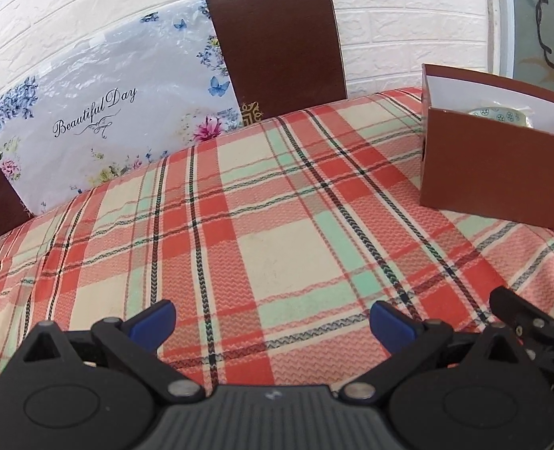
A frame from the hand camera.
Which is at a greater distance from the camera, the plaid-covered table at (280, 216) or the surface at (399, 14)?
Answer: surface at (399, 14)
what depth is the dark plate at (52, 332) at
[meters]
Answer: Can't see any dark plate
